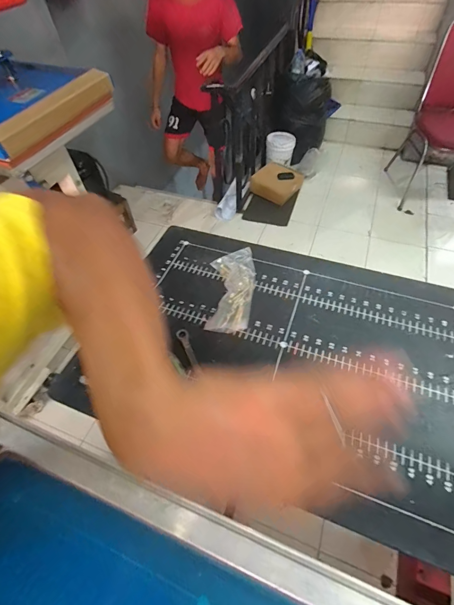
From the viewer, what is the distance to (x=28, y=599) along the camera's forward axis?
344mm

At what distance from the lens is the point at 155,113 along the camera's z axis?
207.2 cm

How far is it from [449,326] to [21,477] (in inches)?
25.62

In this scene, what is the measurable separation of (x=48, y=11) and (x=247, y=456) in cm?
225.3

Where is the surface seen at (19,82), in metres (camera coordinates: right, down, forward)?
(-0.627, -0.664, 0.921)

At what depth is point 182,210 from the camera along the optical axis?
2.196 metres

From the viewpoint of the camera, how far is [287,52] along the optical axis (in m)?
2.255

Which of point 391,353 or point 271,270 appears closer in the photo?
point 391,353

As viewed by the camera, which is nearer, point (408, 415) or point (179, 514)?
point (179, 514)

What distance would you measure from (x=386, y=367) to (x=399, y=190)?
7.101 feet

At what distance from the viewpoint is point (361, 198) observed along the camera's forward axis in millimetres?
2125

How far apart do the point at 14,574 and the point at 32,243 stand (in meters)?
0.379

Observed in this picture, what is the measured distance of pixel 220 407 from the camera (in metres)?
0.158

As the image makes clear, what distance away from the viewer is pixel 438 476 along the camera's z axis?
378 mm

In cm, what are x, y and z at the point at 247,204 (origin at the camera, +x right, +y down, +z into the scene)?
(14.0, -68.2, 212.1)

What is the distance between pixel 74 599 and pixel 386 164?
112.54 inches

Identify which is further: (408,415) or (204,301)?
(204,301)

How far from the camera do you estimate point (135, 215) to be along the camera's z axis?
2.181 m

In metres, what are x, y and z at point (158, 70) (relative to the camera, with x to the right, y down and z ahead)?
(-0.429, -1.449, 1.887)

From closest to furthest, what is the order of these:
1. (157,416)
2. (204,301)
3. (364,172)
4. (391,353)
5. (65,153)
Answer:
1. (157,416)
2. (391,353)
3. (204,301)
4. (65,153)
5. (364,172)

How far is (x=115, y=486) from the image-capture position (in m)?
0.373

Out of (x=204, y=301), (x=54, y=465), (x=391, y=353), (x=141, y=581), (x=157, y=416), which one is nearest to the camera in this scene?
(x=157, y=416)

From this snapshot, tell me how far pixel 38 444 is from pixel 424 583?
1.606ft
